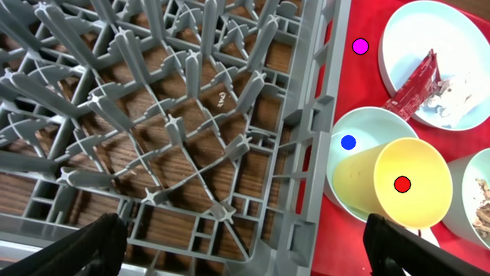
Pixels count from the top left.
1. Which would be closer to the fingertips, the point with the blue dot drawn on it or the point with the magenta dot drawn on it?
The point with the blue dot drawn on it.
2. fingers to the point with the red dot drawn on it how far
0.206 meters.
